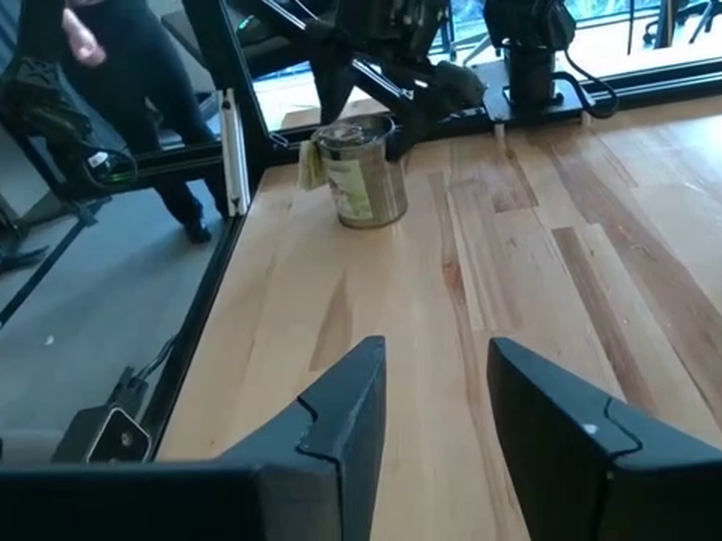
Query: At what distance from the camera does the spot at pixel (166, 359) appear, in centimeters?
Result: 41 cm.
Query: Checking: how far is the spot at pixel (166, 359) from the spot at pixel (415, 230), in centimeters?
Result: 25 cm.
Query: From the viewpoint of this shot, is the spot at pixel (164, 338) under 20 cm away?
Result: Nope.
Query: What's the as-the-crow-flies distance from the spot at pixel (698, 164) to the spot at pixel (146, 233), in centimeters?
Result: 229 cm.
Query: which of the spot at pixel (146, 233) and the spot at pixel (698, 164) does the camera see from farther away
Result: The spot at pixel (146, 233).
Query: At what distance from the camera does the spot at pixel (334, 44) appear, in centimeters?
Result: 46 cm.
